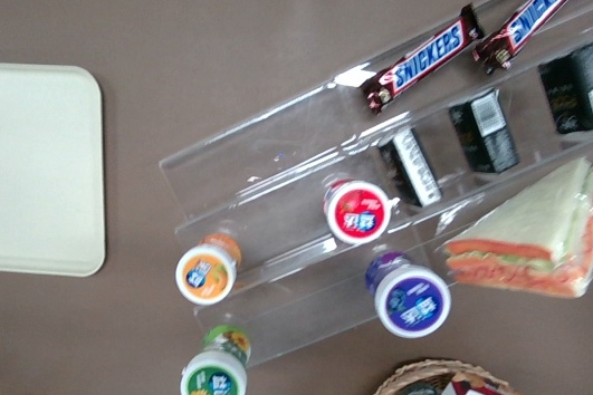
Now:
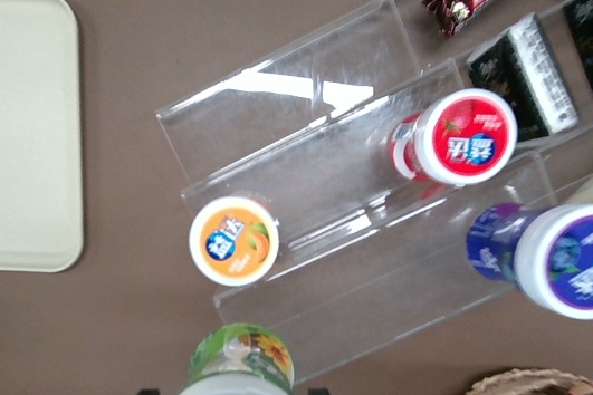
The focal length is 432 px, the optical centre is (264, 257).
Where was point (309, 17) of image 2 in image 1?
[276, 90]
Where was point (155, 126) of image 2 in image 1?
[158, 170]
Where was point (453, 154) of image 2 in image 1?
[348, 224]
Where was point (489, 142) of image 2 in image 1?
[372, 216]
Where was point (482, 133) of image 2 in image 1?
[368, 211]
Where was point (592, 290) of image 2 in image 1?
[415, 321]
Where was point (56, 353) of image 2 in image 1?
[84, 336]
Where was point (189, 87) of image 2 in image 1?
[184, 141]
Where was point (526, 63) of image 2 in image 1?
[406, 159]
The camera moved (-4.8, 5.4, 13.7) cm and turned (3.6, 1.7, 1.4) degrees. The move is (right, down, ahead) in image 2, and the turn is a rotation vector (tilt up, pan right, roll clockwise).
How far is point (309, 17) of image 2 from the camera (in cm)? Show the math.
Same point in image 1: (276, 90)
Lens distortion: small
With the camera's turn undone = (276, 90) rotated by (-3.6, -1.7, -1.4) degrees = (259, 120)
Shift in y = 120 - 17 = 103 px
Pixels from centre = 120 - 257 = -137 px
Depth = (focal length * move down - pixels from centre * move ahead) / shift = (432 * 5.4 - (-137) * 13.7) / 103 = (2332.8 - (-1876.9)) / 103 = 4209.7 / 103 = 40.9 cm
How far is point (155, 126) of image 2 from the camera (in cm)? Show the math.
Same point in image 1: (158, 170)
Lens distortion: small
With the camera's turn undone = (158, 170) rotated by (-3.6, -1.7, -1.4) degrees = (144, 200)
Shift in y = 200 - 126 = 74 px
Pixels from centre = 200 - 257 = -57 px
Depth = (focal length * move down - pixels from centre * move ahead) / shift = (432 * 5.4 - (-57) * 13.7) / 74 = (2332.8 - (-780.9)) / 74 = 3113.7 / 74 = 42.1 cm
